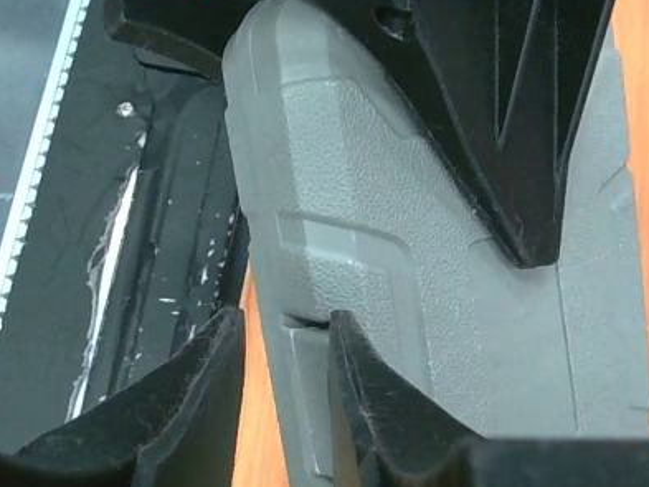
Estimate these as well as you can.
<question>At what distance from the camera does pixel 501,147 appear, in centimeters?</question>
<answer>Somewhere near 15.1 cm.</answer>
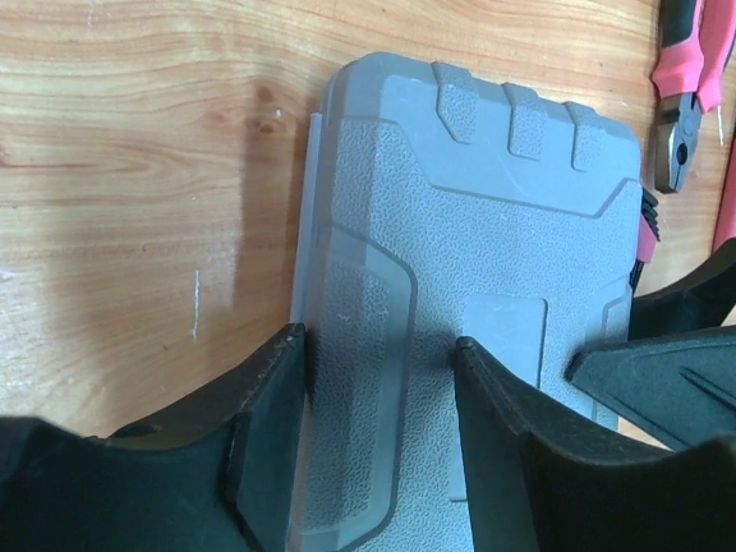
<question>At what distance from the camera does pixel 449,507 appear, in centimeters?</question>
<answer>Somewhere near 14.8 cm.</answer>
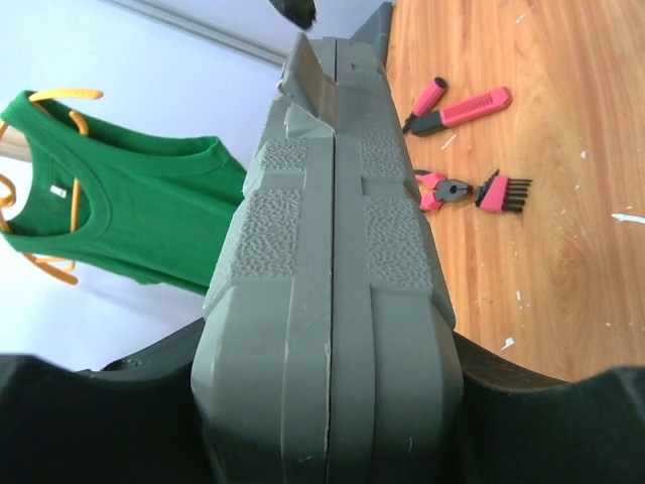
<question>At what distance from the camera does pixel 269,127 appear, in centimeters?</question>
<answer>Somewhere near 10.9 cm.</answer>
